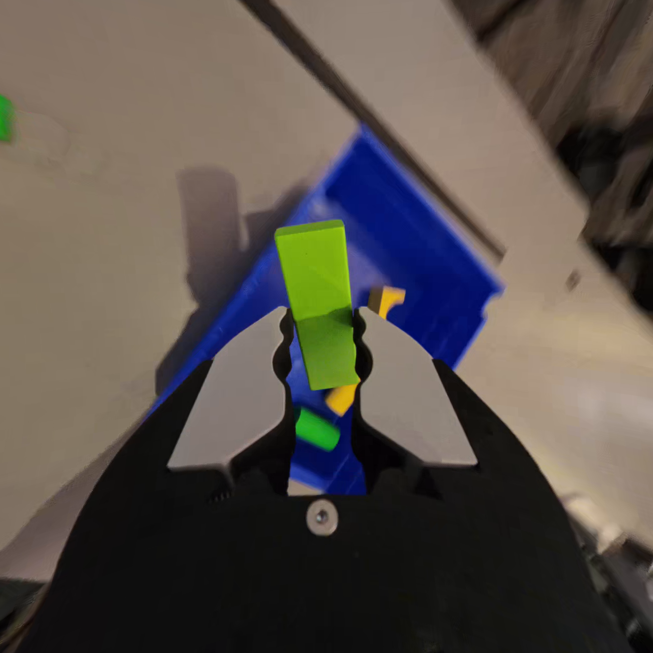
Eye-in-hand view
1. Quick sanity check: the point at (187, 19) more than 60 cm out from the camera? True or false?
false
2. Quick sanity check: the point at (201, 458) more than 11 cm out from the camera? True or false?
false
3. Quick sanity check: the point at (142, 133) more than 10 cm out from the camera? True or false?
true
